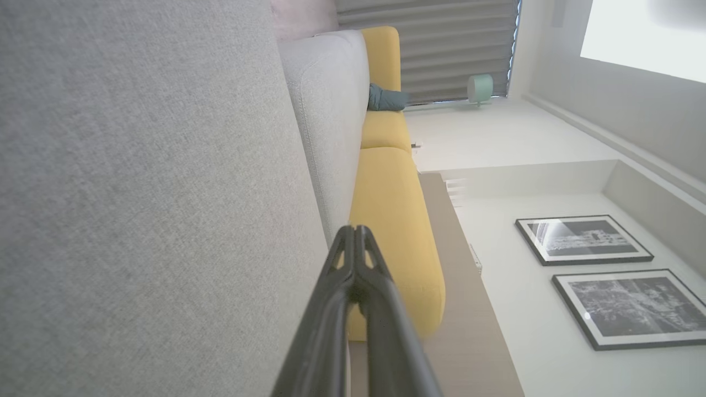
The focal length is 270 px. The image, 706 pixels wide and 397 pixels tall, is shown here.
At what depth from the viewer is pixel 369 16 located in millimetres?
3111

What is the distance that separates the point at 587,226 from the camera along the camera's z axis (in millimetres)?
1700

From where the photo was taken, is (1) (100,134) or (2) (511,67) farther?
(2) (511,67)

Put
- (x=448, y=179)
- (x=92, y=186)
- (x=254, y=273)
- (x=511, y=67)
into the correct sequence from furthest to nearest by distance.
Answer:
(x=511, y=67), (x=448, y=179), (x=254, y=273), (x=92, y=186)

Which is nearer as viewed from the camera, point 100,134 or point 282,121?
point 100,134

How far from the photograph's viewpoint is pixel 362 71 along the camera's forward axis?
1.780 metres

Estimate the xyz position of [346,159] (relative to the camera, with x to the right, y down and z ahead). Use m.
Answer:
(-0.020, -0.163, 0.854)

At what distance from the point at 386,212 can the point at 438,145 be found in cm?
156.1

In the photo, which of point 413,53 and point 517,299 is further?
point 413,53

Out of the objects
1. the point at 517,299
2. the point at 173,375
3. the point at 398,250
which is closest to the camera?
the point at 173,375

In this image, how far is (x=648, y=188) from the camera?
1.620 metres

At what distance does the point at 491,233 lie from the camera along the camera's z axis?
70.49 inches

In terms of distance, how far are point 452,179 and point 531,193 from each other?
0.635 m

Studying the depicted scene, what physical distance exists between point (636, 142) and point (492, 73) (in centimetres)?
192.3

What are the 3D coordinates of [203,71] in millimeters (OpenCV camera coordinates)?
(-107, -100, 189)

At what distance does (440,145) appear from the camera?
7.944ft

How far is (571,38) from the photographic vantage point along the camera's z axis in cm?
258.8

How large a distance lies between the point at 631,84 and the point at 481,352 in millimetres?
2485

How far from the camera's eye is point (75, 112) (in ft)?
0.359

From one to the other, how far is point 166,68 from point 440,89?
152.91 inches

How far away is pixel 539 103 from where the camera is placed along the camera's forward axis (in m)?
3.077

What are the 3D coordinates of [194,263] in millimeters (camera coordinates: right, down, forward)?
(-102, 35, 172)

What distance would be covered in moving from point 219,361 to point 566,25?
3.919 m
